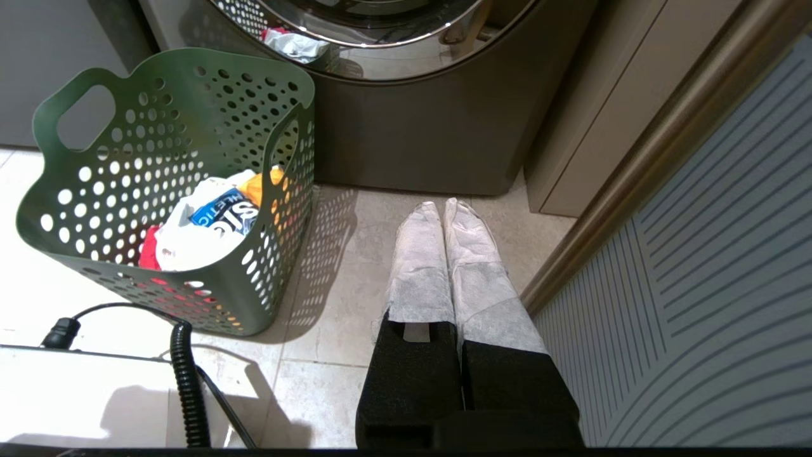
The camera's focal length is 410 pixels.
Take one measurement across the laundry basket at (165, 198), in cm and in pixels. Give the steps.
Actual size ≈ 41.1 cm
Edges: (147, 304), (192, 48)
Size in pixels = √((192 - 147)² + (304 - 48)²) = 260 px
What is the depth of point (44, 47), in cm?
68.9
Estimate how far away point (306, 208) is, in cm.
75.1
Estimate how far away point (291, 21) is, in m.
0.595
